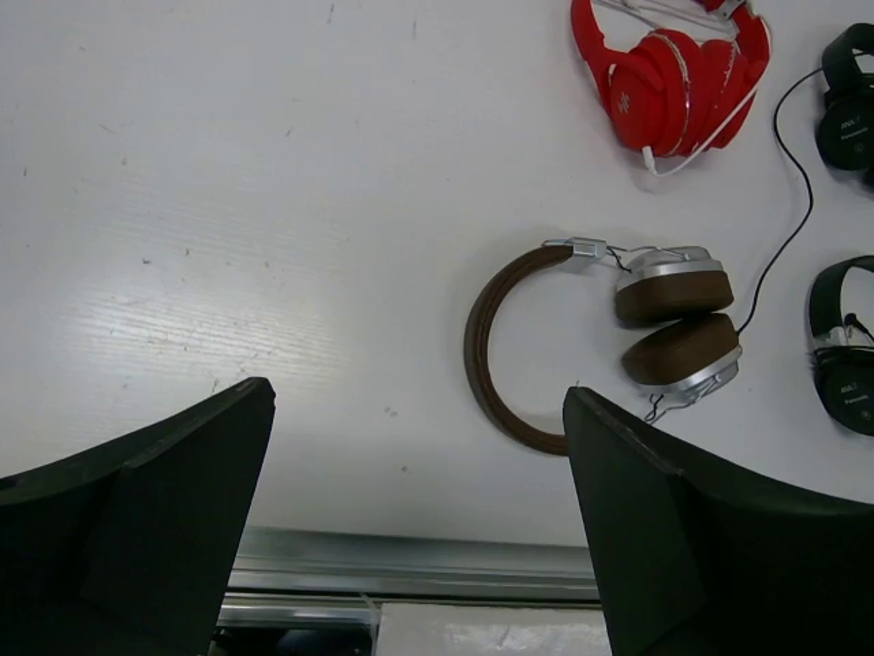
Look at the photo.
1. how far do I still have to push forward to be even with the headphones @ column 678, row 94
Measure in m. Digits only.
0.298
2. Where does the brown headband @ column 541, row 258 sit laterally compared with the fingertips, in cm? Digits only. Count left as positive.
-7.9
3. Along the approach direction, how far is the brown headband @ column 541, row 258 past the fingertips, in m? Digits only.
0.202
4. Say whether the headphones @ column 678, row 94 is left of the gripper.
No.
